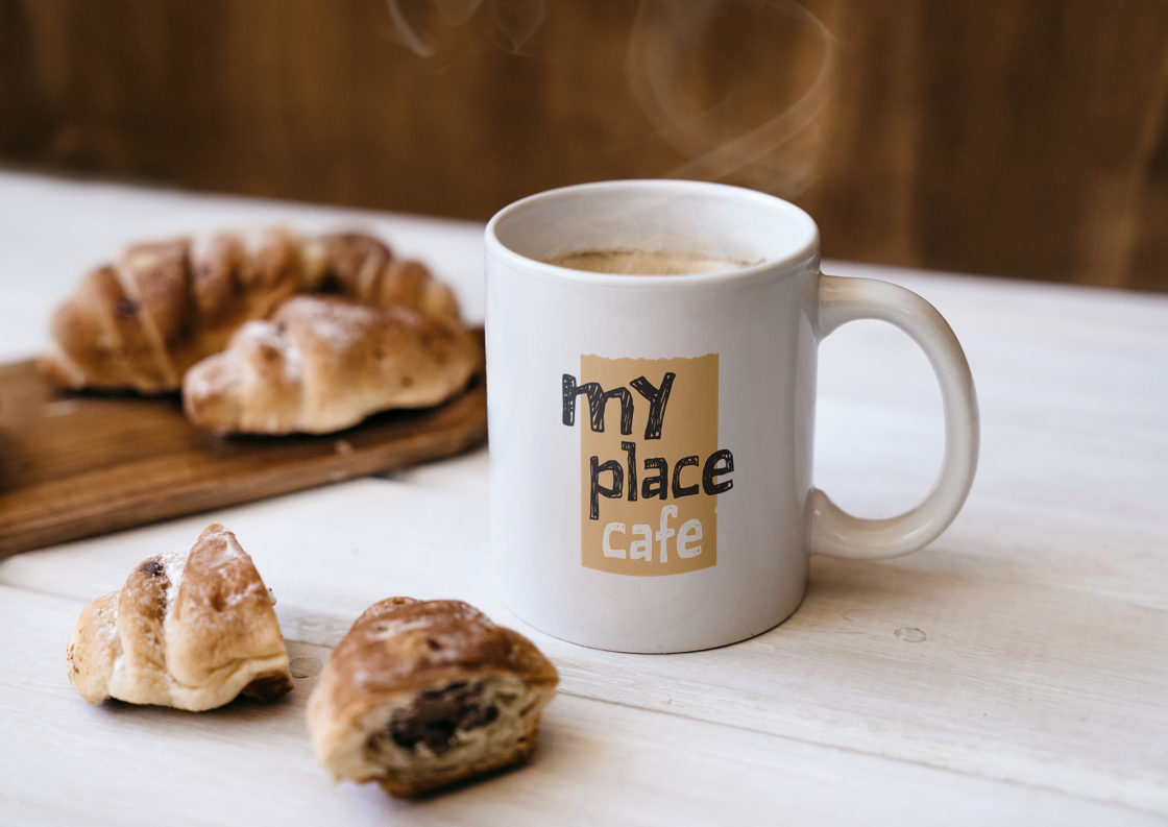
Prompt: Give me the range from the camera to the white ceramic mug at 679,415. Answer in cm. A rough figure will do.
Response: 41 centimeters.

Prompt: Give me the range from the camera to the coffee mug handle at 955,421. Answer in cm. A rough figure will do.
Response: 44 centimeters.

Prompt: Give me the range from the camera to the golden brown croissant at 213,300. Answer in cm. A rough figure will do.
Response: 59 centimeters.

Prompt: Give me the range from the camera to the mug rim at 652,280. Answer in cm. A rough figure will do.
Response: 40 centimeters.

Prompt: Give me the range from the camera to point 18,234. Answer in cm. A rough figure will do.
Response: 75 centimeters.

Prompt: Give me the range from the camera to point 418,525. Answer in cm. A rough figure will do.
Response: 50 centimeters.

